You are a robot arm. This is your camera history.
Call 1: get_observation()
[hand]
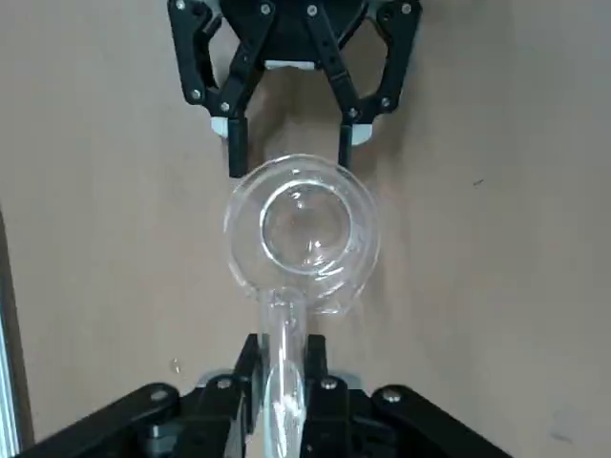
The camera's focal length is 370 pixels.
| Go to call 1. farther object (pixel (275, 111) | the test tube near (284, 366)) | pixel (275, 111) |
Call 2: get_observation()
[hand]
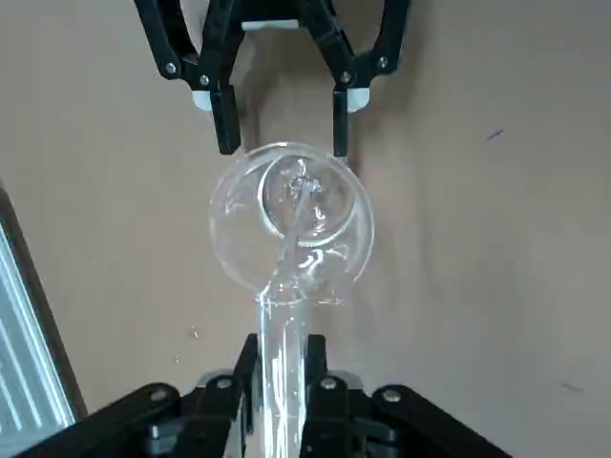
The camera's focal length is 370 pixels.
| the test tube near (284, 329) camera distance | 14.9 cm |
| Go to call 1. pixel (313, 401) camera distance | 10.0 cm |
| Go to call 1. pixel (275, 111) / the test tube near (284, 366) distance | 19.2 cm |
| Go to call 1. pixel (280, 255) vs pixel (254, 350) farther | pixel (280, 255) |
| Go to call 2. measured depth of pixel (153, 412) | 9.7 cm |
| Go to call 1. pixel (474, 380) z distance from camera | 27.8 cm |
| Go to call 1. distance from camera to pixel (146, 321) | 27.8 cm |
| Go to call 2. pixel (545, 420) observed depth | 29.2 cm |
